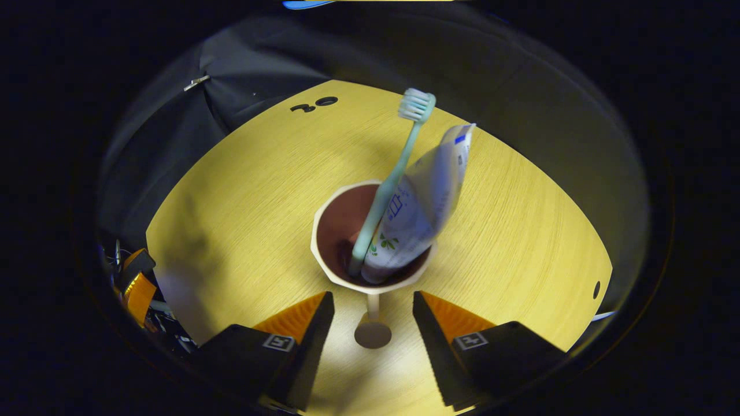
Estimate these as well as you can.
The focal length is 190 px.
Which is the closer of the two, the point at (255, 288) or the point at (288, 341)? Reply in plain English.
Of the point at (288, 341) and the point at (255, 288), the one nearer the lens is the point at (288, 341).

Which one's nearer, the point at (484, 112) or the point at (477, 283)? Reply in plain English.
Of the point at (484, 112) and the point at (477, 283), the shallower in depth is the point at (477, 283).

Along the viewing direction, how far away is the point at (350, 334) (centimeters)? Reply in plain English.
In this image, the depth of the point at (350, 334) is roughly 17.5 cm.

